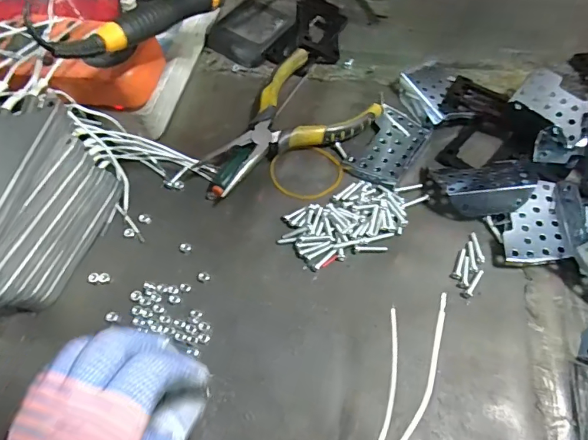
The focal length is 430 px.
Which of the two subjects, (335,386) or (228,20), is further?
(228,20)

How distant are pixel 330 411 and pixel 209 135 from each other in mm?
239

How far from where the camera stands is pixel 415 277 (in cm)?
29.7

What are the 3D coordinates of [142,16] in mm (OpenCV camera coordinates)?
(-97, -130, 278)

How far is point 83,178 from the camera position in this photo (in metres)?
0.291

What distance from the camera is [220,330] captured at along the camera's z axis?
0.285 m

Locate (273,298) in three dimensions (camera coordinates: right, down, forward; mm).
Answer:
(-14, 54, 297)

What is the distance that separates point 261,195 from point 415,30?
9.21 inches

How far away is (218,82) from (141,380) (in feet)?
0.929

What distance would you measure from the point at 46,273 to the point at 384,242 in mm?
230

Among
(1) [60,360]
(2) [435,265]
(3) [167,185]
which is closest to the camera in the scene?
(1) [60,360]

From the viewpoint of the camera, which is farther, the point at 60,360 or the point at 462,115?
the point at 462,115

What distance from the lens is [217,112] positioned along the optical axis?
38.4 centimetres

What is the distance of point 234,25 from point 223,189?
193 millimetres

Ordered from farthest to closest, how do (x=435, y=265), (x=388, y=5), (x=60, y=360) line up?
(x=388, y=5) > (x=435, y=265) > (x=60, y=360)

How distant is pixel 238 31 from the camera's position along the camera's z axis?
41.7cm

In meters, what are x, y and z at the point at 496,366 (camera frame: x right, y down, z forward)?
(0.127, 0.091, 0.271)

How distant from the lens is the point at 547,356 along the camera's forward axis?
0.884 feet

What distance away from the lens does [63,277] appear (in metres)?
0.302

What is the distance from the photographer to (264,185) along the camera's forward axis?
339 millimetres

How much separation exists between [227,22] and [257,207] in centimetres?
20.7

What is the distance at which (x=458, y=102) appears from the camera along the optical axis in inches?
14.30

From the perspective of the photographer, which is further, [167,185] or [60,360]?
[167,185]
